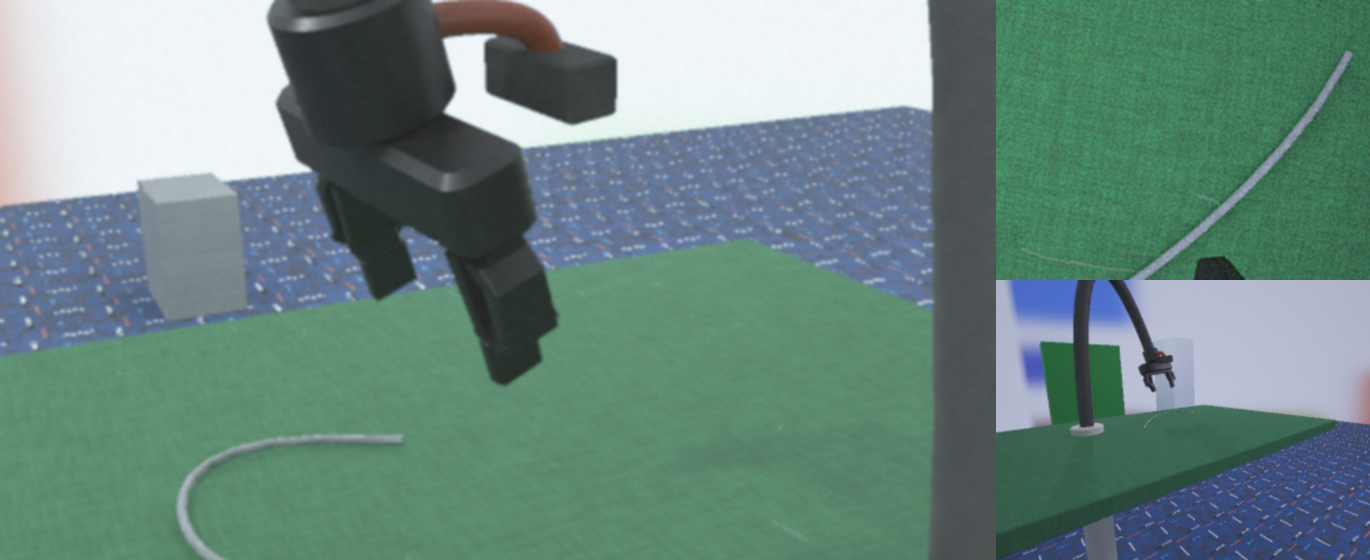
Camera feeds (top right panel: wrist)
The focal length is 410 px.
Estimate the camera's range to pixel (1345,163). Measure in cm.
22.0 centimeters
How far does pixel (1366,149) lie from the point of view of this shot? Measure in cm.
22.3 centimeters
I need to know which of pixel (1291,60) and pixel (1021,257) is farther from the camera.
pixel (1291,60)
How far does the camera sit from pixel (1271,237)? Measure in cm.
21.1 centimeters
I want to know how far pixel (1055,200) is from pixel (1345,163). Measure in cm.
15.6 centimeters
